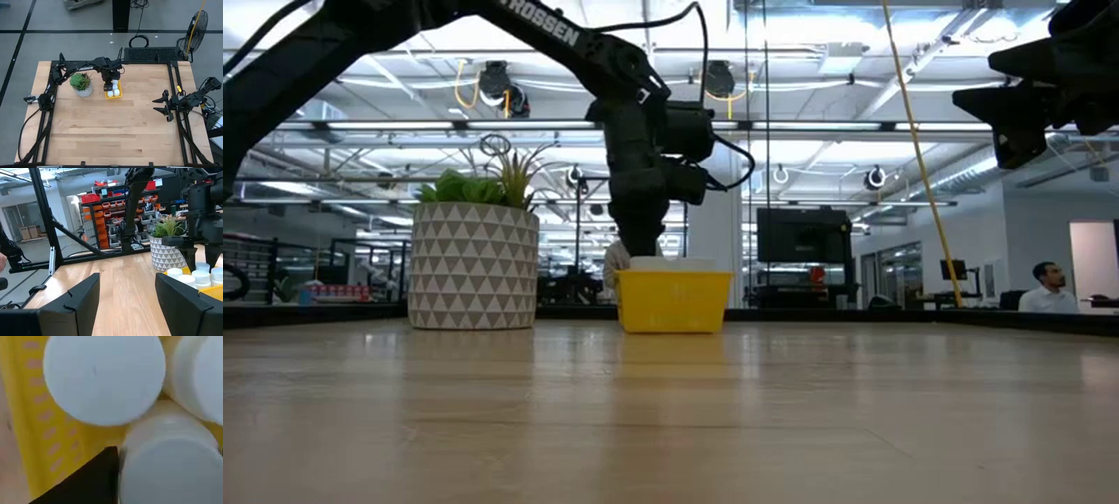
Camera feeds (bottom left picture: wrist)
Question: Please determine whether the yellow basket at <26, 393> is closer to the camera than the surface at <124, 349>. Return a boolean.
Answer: False

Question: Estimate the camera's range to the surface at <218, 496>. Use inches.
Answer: ~3.2 in

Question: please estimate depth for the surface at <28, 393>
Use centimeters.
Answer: ~11.0 cm

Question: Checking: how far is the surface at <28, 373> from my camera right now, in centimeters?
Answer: ~11.0 cm

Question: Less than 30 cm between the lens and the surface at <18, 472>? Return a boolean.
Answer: True

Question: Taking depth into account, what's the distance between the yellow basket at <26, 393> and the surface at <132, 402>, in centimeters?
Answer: ~4.5 cm

